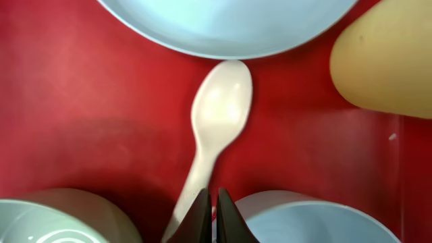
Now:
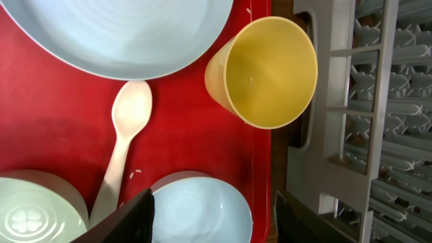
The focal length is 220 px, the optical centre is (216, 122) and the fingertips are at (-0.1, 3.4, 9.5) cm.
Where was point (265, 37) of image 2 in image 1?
out of view
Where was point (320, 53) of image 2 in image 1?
out of view
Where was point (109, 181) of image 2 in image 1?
[180, 216]
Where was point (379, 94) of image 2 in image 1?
out of view
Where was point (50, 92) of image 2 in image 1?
[114, 82]
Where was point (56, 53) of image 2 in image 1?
[126, 20]
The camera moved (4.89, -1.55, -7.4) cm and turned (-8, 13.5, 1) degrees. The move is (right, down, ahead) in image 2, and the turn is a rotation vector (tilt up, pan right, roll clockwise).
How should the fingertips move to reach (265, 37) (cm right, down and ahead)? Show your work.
Same point in image 1: out of view, so can't triangulate
Estimated depth ≈ 17.2 cm
Right of the camera = (x − centre x) × depth / focal length = (265 − 216) × 17.2 / 220 = 3.8 cm
Down from the camera = (y − centre y) × depth / focal length = (37 − 122) × 17.2 / 220 = -6.6 cm
From the fingertips = (right, down, depth) − fingertips = (3.8, -6.6, 17.2) − (-0.1, 3.4, 9.5) = (3.9, -10.0, 7.7) cm
Is that point where the fingertips would close? no
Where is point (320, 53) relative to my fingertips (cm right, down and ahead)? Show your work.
Same point in image 1: out of view, so can't triangulate
Estimated depth ≈ 21.1 cm
Right of the camera ≈ 10.2 cm
Down from the camera ≈ -6.6 cm
From the fingertips = (right, down, depth) − fingertips = (10.2, -6.6, 21.1) − (-0.1, 3.4, 9.5) = (10.3, -10.0, 11.6) cm
Is that point where the fingertips would close? no
